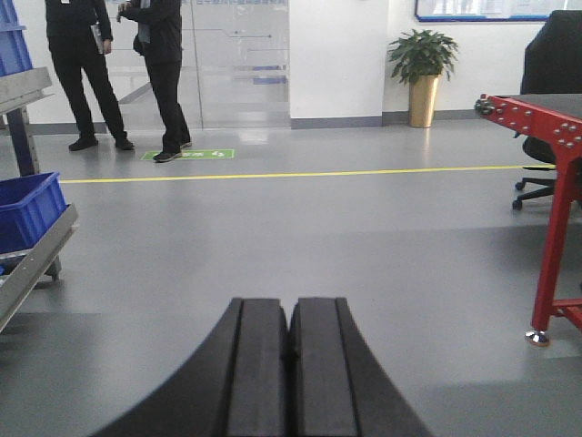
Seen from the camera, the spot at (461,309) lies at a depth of 172.7 centimeters.
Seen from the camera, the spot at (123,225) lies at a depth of 245.6 centimeters.
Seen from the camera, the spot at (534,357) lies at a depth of 148.5 centimeters.
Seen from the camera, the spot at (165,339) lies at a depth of 158.7 centimeters.
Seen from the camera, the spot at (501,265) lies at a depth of 202.6 centimeters.
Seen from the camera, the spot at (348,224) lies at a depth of 242.0 centimeters.
